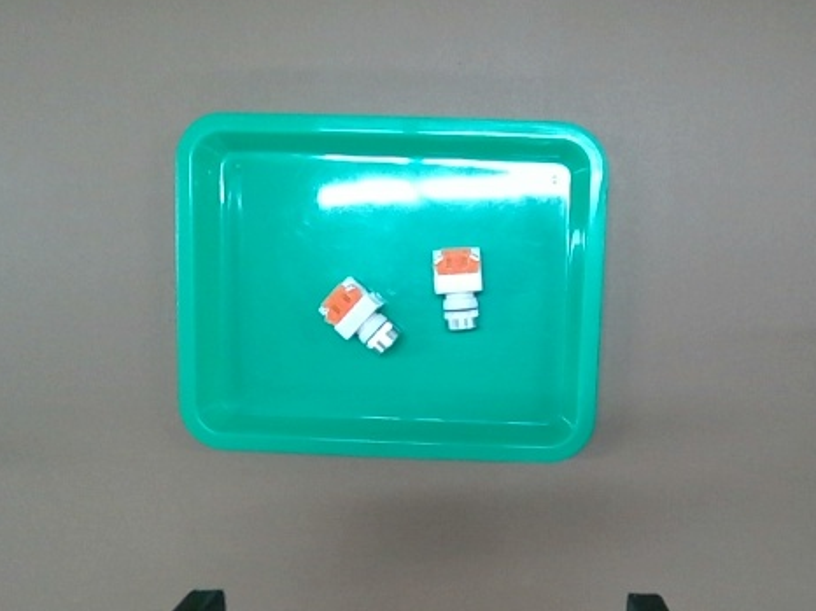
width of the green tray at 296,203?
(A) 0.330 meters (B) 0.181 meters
A
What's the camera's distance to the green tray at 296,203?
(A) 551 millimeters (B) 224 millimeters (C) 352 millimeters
A
